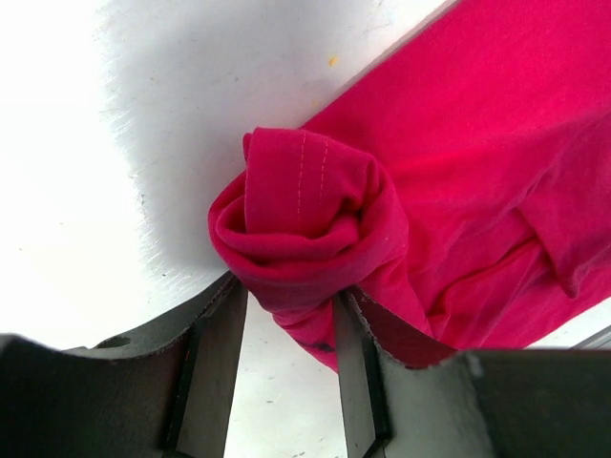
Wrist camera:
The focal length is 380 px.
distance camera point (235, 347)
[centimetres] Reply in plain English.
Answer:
From the viewpoint of this photo, point (235, 347) is 12.2 cm away.
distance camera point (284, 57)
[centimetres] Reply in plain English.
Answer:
From the viewpoint of this photo, point (284, 57) is 11.0 cm away.
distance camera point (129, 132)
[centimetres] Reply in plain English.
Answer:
From the viewpoint of this photo, point (129, 132) is 10.9 cm away.
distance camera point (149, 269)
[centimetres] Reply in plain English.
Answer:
From the viewpoint of this photo, point (149, 269) is 13.9 cm away.
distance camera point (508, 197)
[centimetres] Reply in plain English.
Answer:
From the viewpoint of this photo, point (508, 197) is 15.6 cm away.
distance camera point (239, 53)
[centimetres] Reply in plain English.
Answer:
From the viewpoint of this photo, point (239, 53) is 10.6 cm away.
